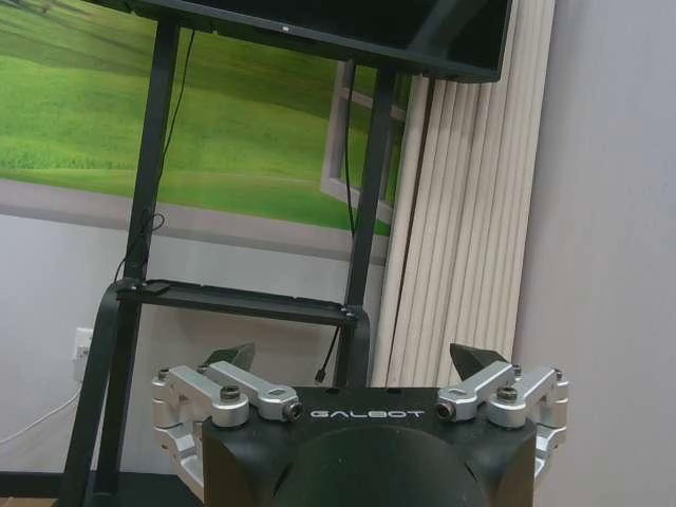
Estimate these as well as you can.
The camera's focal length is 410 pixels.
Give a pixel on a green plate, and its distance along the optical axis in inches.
Not in view.

which is nearer, the black TV stand @ (x=136, y=296) or point (x=205, y=97)
black TV stand @ (x=136, y=296)

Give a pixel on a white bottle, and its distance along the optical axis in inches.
Can't see any white bottle.

From the camera's point of view, which is nearer: point (x=264, y=15) or point (x=379, y=277)?
point (x=264, y=15)

How far away does point (x=438, y=73) sit from the point where this was shot (inches)?
36.6

